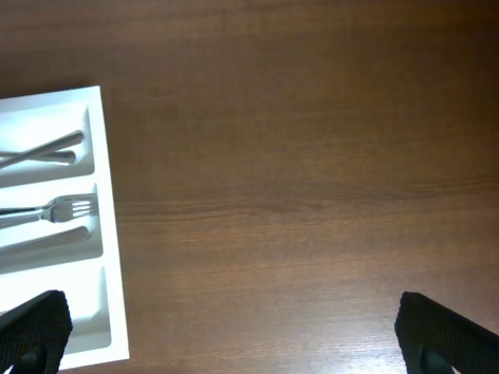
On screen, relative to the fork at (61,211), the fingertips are lower.
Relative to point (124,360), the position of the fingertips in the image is higher.
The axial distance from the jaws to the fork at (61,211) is 32.2 centimeters.
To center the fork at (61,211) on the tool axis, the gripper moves 22.4 centimeters left and 15.1 centimeters down.
